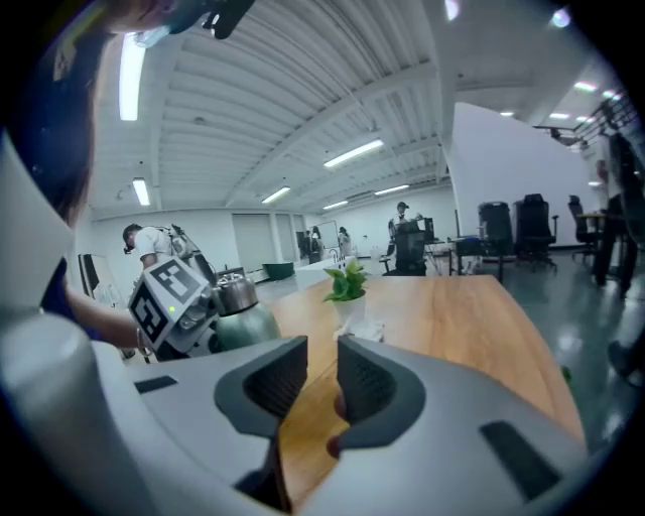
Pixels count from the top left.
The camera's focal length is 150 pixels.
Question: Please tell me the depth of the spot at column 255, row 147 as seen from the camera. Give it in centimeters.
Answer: 212.1 centimeters

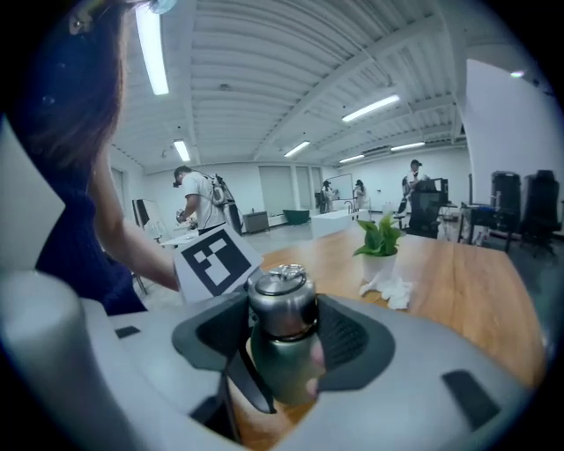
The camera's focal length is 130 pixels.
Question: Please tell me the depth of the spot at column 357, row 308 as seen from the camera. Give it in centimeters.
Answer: 6.2 centimeters

